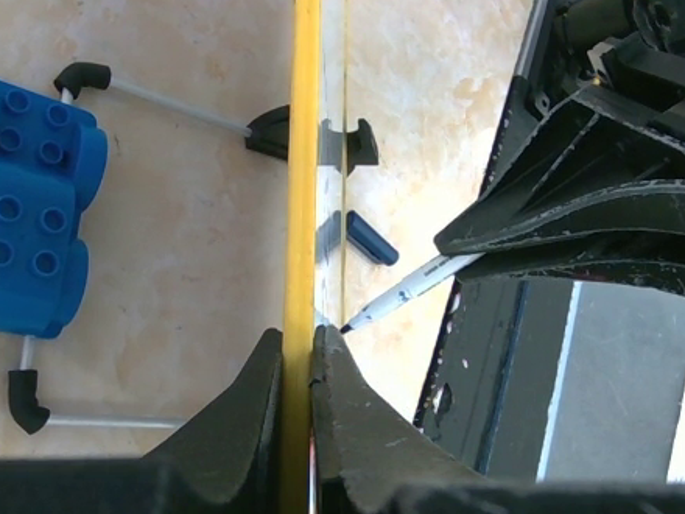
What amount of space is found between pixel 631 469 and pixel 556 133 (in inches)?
15.40

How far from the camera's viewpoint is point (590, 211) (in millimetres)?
233

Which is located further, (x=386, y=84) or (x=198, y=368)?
(x=386, y=84)

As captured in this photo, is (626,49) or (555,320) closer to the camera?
(626,49)

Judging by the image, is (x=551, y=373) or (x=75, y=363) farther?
(x=551, y=373)

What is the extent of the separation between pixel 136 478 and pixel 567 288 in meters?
0.529

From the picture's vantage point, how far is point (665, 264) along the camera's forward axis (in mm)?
232

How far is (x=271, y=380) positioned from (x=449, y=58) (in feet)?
1.356

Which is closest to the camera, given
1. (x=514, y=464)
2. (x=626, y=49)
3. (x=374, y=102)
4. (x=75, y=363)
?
(x=626, y=49)

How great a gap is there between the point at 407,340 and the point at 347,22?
0.651ft

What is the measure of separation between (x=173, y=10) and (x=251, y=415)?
28.2 cm

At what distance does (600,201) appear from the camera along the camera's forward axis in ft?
0.752

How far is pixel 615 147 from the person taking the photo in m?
0.247

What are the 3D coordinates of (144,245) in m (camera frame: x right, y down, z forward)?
(-0.091, -0.005, 0.301)

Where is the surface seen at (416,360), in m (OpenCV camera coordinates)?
(0.044, 0.063, 0.413)

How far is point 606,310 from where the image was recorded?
1.867 feet

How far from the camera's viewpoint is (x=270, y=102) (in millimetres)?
366

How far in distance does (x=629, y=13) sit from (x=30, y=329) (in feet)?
1.624

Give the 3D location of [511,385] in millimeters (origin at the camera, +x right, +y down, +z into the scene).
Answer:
(114, 87, 466)

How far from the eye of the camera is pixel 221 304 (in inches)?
12.82

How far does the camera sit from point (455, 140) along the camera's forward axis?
1.554ft

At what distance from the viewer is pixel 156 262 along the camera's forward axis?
0.305 meters

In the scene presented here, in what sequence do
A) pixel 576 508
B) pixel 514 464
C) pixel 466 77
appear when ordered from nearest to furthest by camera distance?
pixel 576 508
pixel 514 464
pixel 466 77
